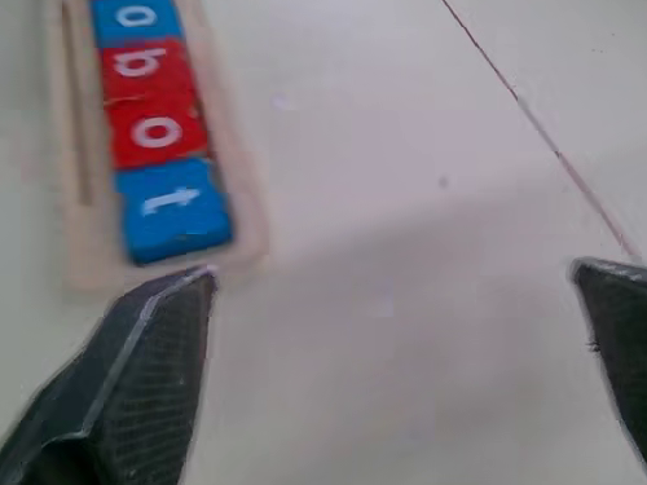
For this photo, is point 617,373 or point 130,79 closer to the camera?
Point 617,373.

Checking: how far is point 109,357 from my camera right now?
6.5 centimetres.

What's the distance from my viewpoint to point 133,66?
19.9 centimetres.

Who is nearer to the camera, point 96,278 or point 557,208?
Point 96,278.

